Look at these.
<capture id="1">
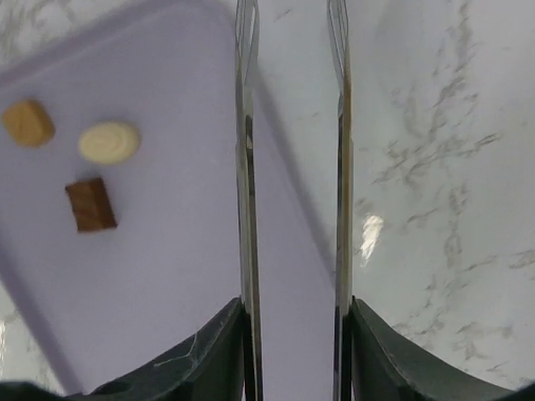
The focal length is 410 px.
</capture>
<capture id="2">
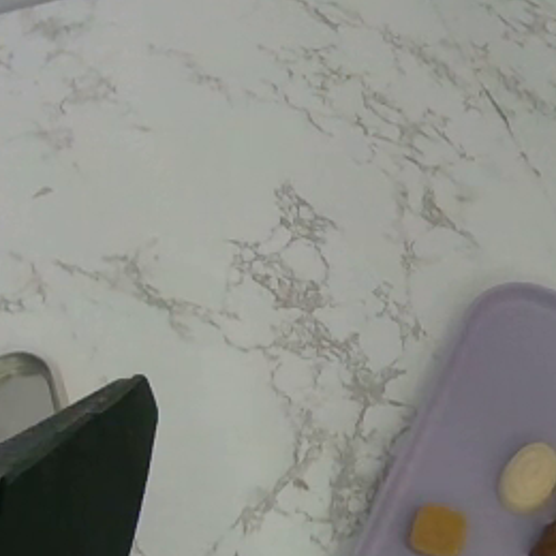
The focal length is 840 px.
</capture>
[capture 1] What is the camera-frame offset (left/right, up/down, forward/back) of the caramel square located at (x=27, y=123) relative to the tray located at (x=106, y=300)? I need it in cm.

3.4 centimeters to the left, then 11.9 centimeters up, then 3.7 centimeters back.

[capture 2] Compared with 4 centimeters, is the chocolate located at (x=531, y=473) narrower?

Yes.

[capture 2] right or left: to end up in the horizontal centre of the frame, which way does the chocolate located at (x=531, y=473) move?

Left.

